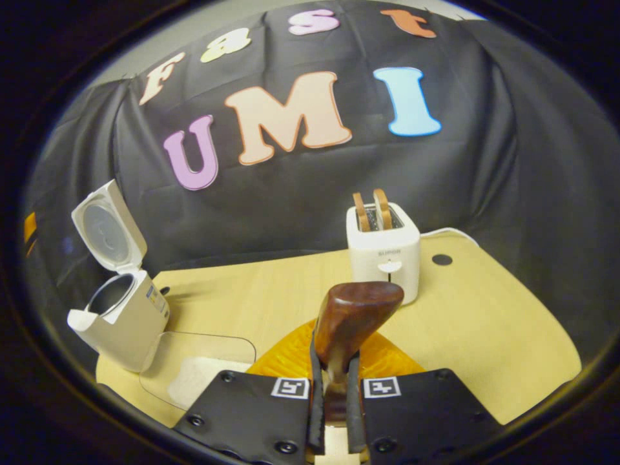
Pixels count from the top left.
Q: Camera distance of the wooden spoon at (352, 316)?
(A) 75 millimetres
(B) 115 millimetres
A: A
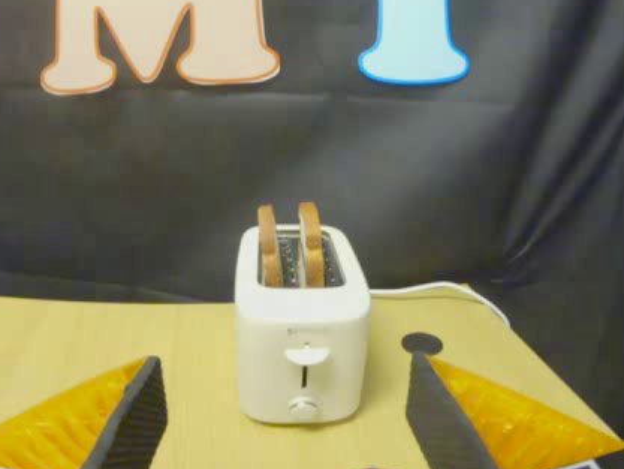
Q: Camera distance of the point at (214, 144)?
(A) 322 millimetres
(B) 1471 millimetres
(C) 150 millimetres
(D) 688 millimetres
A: D
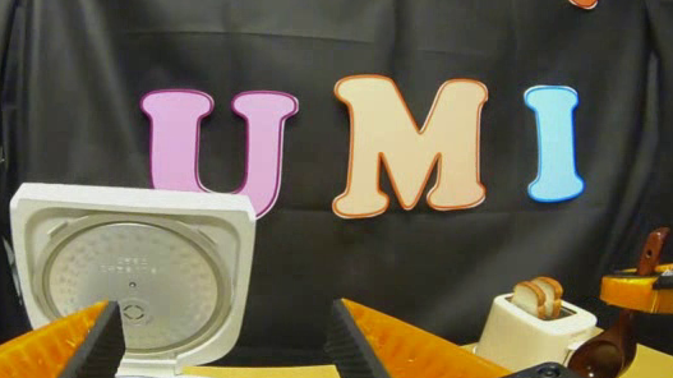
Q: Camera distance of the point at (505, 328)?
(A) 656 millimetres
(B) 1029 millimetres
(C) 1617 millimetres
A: A
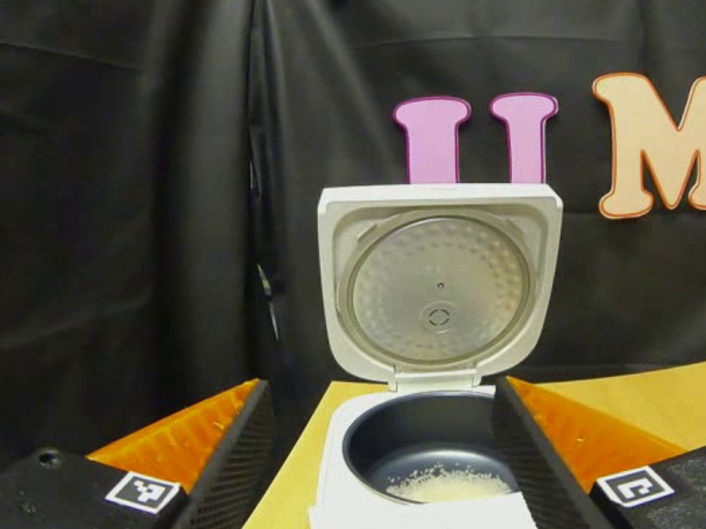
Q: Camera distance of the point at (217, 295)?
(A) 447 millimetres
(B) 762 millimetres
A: B
